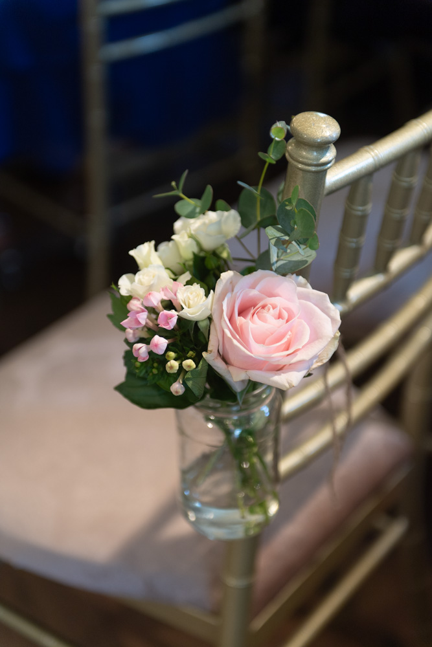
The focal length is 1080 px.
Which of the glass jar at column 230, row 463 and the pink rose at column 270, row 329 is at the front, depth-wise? The pink rose.
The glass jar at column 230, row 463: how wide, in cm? Approximately 7.0 centimetres.
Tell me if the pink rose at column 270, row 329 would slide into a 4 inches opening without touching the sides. Yes.
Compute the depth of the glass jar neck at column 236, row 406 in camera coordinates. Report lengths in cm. Approximately 70.9 centimetres.
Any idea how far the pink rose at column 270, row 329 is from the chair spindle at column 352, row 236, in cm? Approximately 15.0 centimetres.
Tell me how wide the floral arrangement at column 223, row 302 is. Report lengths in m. Approximately 0.126 metres.
